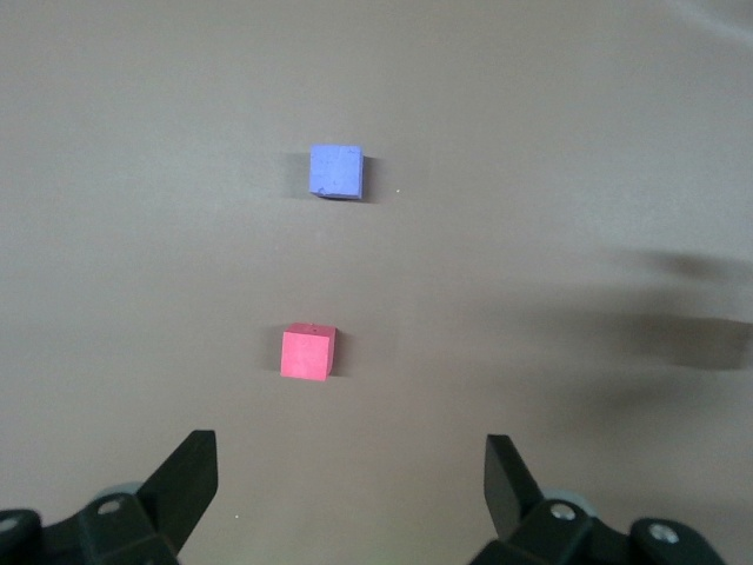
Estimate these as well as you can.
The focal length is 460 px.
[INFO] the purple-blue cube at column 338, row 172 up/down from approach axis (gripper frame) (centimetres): up 16.8
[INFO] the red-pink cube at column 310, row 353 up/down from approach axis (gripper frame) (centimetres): down 6.0
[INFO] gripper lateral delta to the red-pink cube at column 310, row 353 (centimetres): left 8.1
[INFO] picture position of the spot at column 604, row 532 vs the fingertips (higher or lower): lower
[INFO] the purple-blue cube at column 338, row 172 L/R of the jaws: left
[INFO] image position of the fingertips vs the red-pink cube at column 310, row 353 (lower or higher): lower
